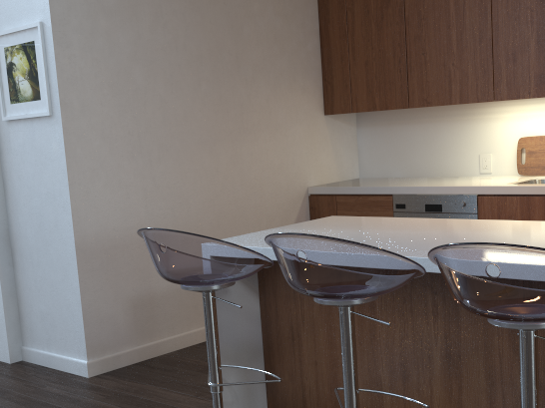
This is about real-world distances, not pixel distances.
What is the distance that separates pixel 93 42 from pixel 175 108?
69 centimetres

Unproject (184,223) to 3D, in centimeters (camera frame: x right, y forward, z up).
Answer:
(-54, 544, -12)

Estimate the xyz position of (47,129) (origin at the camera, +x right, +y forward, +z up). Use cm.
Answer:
(-125, 487, 42)

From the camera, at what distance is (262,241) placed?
146 inches

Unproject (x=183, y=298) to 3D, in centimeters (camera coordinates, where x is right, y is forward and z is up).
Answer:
(-55, 543, -59)

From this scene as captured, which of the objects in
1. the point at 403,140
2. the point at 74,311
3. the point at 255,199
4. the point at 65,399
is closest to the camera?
the point at 65,399

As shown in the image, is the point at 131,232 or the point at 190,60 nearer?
the point at 131,232

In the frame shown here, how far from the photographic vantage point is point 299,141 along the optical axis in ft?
20.4

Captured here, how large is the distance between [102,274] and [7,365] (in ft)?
3.03

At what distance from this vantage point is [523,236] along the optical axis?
3.35 metres

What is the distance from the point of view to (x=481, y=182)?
18.5ft

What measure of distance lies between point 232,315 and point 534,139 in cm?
276

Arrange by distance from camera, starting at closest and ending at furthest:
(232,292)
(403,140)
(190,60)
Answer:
(232,292) < (190,60) < (403,140)

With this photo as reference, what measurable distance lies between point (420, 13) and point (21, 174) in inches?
106

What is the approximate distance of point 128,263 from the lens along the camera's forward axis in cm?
511

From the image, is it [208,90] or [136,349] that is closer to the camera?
[136,349]

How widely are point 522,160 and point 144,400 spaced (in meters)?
2.95

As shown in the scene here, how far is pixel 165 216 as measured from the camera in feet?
17.5

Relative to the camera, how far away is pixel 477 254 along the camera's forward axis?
2.33 metres

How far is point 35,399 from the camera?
14.9 ft

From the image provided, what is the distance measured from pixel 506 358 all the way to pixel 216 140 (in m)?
2.86

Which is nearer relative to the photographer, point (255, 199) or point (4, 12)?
point (4, 12)

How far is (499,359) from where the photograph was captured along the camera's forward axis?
3.23 m
